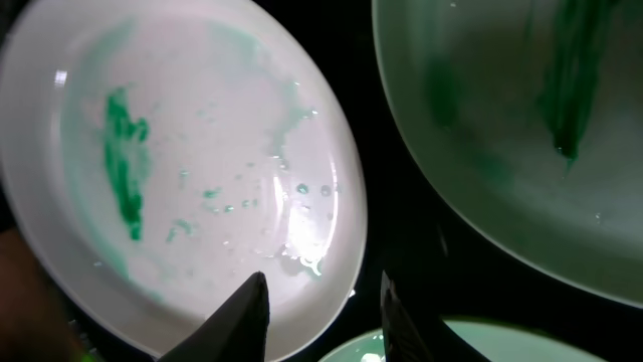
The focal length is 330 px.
In the comparison between the point at [434, 14] and the point at [220, 104], the closer to the camera is the point at [434, 14].
Looking through the camera, the point at [233, 70] is about 13.2 cm away.
The range from the camera to the point at [93, 99] is 15.6 cm.
In the comparison between the point at [41, 91] and the point at [160, 322], the closer to the camera is the point at [41, 91].
The Euclidean distance from the point at [160, 322] to the point at [93, 99] measures 12.5 cm.
The photo places the point at [181, 257] at a depth of 17.0 cm.
